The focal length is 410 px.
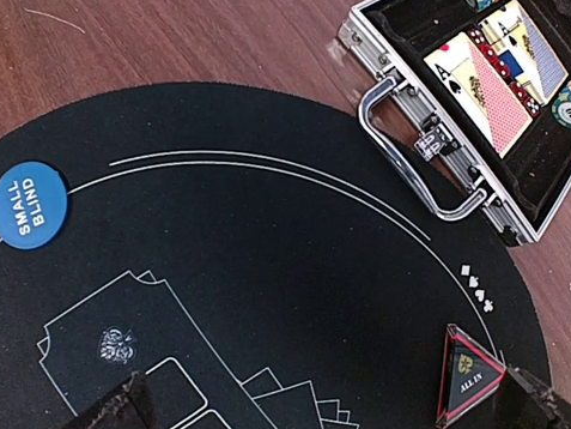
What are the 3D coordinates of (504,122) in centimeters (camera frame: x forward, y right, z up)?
(26.4, 16.1, 6.6)

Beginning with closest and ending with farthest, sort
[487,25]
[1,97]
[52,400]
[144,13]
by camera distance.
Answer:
[52,400] → [1,97] → [144,13] → [487,25]

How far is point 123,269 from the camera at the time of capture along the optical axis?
0.675 feet

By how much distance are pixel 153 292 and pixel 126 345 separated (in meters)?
0.03

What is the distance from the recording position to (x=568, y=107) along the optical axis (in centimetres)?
29.0

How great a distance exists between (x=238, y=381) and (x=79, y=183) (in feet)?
0.45

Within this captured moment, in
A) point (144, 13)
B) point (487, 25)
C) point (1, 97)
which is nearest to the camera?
point (1, 97)

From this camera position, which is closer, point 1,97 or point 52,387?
point 52,387

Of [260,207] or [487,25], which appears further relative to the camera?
[487,25]

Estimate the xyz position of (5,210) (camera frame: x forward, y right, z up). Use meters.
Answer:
(0.192, -0.158, 0.000)

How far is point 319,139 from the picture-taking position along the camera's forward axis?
249mm

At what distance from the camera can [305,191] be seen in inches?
9.44

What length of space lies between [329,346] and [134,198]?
137 mm

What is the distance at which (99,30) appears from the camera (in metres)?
0.23

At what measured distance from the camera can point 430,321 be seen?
0.24 meters

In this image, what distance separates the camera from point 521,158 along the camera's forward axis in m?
0.27

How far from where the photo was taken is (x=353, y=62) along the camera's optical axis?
0.890ft

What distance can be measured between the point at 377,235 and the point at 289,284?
6.3 cm

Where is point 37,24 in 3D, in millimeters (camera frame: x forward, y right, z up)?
(220, -171, 123)

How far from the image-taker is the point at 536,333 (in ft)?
0.85

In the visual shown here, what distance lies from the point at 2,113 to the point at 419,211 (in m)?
0.28

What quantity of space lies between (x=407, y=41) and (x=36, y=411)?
0.32 m

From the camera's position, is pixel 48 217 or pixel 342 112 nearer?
pixel 48 217
